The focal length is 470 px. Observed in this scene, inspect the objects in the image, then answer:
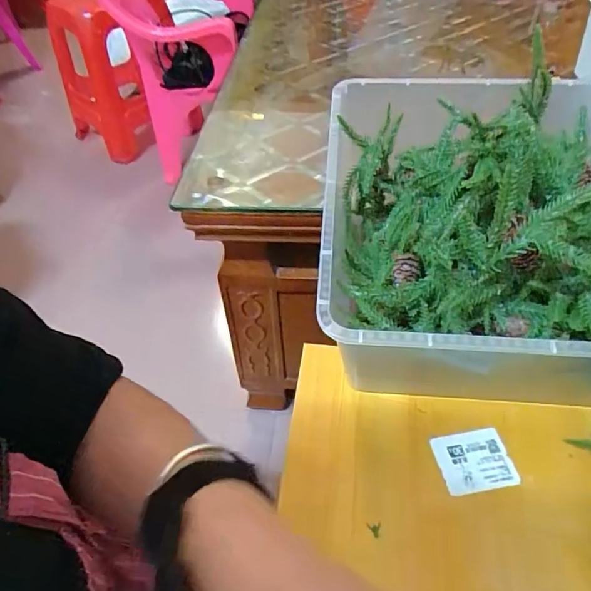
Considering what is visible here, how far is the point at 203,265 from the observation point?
1.883 meters

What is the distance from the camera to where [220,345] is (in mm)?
2015

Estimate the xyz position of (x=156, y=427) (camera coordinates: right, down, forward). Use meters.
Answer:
(-0.091, 0.087, 0.310)

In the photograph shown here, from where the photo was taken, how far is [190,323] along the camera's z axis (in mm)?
2015

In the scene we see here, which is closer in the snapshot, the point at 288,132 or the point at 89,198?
the point at 288,132

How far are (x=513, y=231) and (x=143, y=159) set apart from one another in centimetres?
172.7

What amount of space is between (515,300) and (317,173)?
0.350 m

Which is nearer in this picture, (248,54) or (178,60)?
(248,54)

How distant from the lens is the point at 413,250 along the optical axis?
0.375m

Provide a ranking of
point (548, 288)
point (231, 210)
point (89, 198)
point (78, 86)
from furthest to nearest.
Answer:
point (89, 198), point (78, 86), point (231, 210), point (548, 288)

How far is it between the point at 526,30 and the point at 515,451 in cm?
106.2

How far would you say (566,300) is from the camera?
350 millimetres

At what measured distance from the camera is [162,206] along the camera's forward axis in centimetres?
184.3

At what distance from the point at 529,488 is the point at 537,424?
0.054 metres

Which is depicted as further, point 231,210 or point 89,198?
point 89,198

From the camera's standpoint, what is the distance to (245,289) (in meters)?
0.719

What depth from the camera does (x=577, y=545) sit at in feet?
1.160

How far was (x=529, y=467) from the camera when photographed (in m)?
0.389

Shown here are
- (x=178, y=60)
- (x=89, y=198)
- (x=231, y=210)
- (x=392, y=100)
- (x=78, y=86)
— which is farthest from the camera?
(x=89, y=198)

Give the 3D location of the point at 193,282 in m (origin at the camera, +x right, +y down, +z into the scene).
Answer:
(-0.416, -0.055, 1.932)

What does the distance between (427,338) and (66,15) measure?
71.96 inches

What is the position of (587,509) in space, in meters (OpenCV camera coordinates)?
(0.226, 0.166, 0.366)

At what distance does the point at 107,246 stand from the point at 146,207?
0.286 meters
